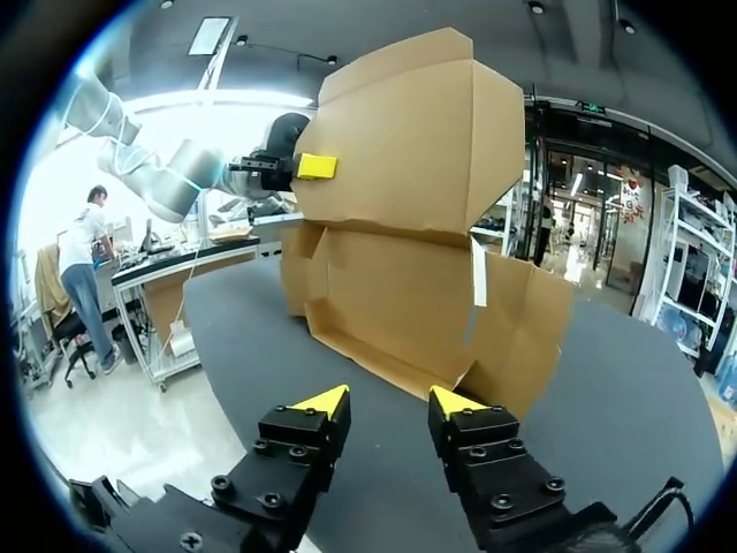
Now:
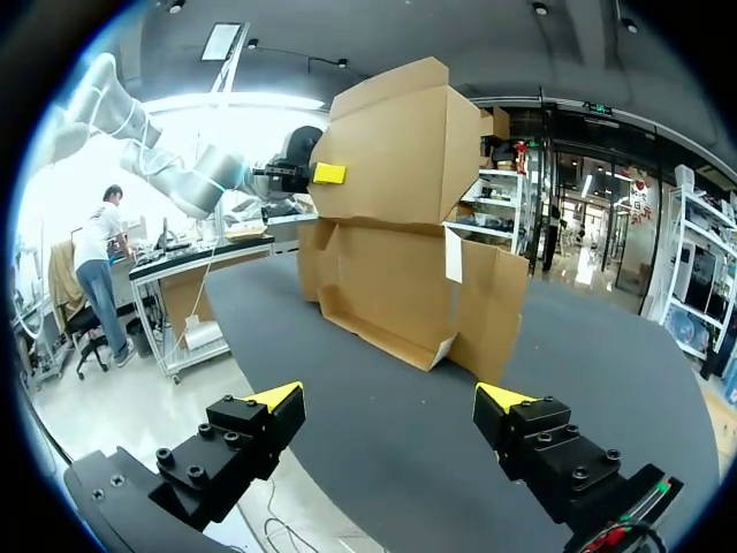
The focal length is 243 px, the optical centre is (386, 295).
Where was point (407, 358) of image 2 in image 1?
[415, 391]
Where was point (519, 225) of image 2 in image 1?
[510, 224]
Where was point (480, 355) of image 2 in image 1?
[503, 386]
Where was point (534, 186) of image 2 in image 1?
[526, 184]
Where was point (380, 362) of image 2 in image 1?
[383, 395]
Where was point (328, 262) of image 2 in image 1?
[316, 271]
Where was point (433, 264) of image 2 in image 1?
[450, 280]
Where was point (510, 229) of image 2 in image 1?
[501, 228]
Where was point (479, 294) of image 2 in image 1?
[505, 316]
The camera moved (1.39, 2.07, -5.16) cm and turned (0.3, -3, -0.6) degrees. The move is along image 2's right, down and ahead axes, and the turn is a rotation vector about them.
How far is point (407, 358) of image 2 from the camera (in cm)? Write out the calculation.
Same point in image 1: (415, 391)
Lens distortion: small
Without the rotation = (415, 391) rotated by (-0.3, 3, 0.6) degrees = (427, 394)
Parallax in y = 394 - 358 = 36 px
Pixels from centre = 394 - 295 = 99 px
Depth = (focal length * move down - pixels from centre * move ahead) / parallax = (243 * 2.07 - 99 * (-5.16)) / 36 = (503.01 - (-510.84)) / 36 = 1013.85 / 36 = 28.2 cm
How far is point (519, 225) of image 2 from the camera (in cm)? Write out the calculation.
Same point in image 1: (510, 224)
Lens distortion: too large to triangulate
Estimated depth ≈ 240.5 cm
